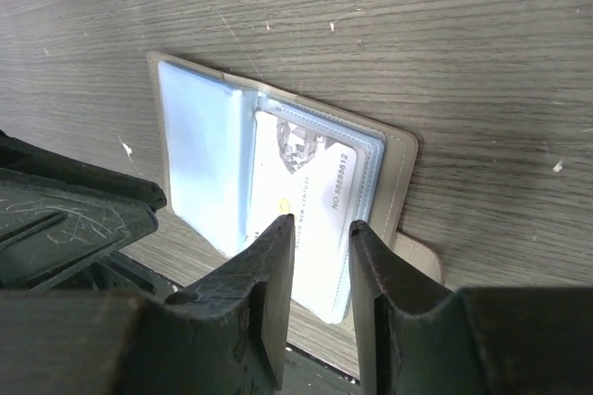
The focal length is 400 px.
Q1. Does the gripper's pointing line miss the card holder at pixel (254,139) by more than 2 centimeters?
A1. yes

Q2. With a forward move of 9 centimeters, do the fingertips end up short of where they'd be level with the card holder at pixel (254,139)?
A2. no

Q3. In reach or out of reach: with a 6 centimeters straight-line reach from the fingertips, is the white credit card within reach?
A3. yes

